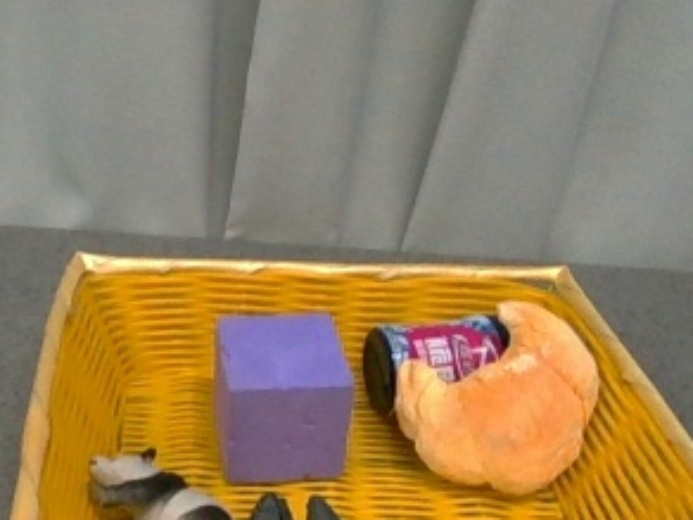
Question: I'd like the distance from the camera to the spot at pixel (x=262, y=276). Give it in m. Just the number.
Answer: 0.523

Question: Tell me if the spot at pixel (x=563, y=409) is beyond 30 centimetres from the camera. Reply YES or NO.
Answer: YES.

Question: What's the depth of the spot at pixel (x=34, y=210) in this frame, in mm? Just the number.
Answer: 645

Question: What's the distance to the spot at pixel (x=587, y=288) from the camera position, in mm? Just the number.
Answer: 685

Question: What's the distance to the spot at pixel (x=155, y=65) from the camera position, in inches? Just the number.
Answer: 23.3

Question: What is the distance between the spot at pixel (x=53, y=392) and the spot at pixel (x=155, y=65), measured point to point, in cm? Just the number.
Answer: 26.2

